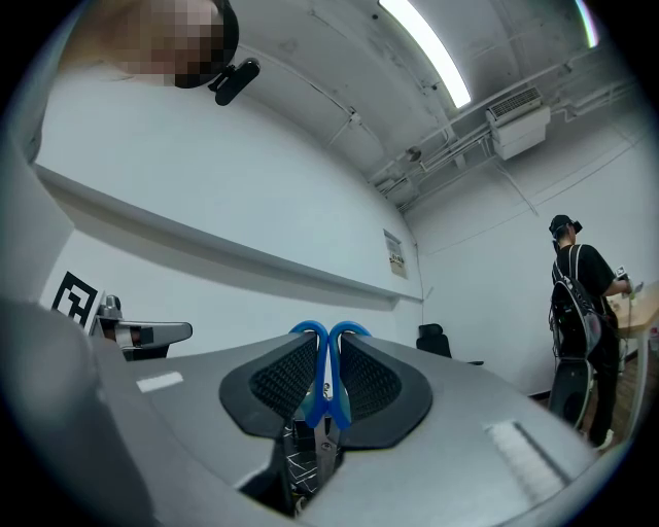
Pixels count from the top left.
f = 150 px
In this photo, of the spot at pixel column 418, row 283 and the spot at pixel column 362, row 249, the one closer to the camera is the spot at pixel column 362, row 249.
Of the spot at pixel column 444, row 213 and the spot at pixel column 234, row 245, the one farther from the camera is the spot at pixel column 444, row 213.
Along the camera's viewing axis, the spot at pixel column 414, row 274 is 1.8 m out.
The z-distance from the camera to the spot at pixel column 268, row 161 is 0.9 m.
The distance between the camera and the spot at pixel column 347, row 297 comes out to 1.2 m.
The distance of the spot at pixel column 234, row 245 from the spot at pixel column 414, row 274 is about 2.0 m.
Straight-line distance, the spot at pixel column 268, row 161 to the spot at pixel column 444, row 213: 2.3 m.
